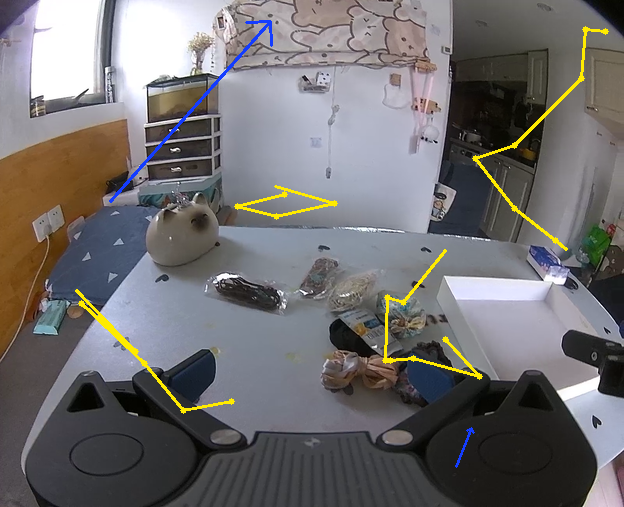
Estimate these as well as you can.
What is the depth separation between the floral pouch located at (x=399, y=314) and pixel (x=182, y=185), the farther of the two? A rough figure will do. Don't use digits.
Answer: twenty-eight inches
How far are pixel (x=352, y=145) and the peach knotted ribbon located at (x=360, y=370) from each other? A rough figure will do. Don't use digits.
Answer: fifty-one inches
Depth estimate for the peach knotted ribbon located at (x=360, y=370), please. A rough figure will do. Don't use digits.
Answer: fourteen inches
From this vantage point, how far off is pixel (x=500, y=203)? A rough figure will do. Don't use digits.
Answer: eighty-seven inches
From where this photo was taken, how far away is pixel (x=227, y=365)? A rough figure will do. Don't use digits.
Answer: fifteen inches
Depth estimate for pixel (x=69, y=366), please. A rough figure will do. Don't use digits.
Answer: thirteen inches
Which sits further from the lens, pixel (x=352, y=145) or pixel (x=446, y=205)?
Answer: pixel (x=446, y=205)
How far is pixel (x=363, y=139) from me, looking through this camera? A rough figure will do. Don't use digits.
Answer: fifty-two inches
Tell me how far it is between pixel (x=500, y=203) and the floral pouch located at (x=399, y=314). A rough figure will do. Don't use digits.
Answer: one hundred inches
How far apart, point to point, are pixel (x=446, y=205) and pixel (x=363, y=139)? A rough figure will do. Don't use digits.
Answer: twenty-six inches
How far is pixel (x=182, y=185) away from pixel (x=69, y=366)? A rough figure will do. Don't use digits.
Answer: thirty-nine inches
